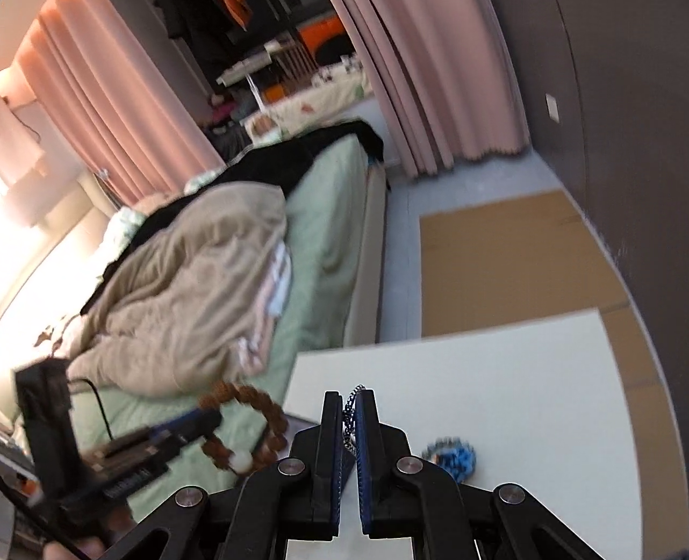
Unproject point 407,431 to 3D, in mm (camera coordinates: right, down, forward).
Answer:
(73, 172, 347)

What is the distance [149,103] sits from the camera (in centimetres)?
152.3

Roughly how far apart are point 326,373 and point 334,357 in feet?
0.091

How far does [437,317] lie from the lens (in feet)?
3.355

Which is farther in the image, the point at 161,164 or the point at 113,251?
the point at 161,164

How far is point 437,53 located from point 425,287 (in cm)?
107.5

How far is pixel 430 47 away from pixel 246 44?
1646 millimetres

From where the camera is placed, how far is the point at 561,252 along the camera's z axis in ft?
3.171

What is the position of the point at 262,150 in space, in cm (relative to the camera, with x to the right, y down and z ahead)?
(-33.6, -54.3, 128.0)

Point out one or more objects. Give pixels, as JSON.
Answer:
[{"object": "thin silver chain", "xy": [351, 420]}]

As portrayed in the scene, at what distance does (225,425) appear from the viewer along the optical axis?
18.38 inches

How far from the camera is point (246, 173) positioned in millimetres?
1200

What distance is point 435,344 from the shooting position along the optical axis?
1.371 feet

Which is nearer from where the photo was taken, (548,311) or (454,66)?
(548,311)

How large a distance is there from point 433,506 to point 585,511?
0.290 meters

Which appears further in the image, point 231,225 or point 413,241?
point 413,241

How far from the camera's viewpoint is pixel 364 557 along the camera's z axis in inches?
9.91

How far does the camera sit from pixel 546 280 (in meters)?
0.924
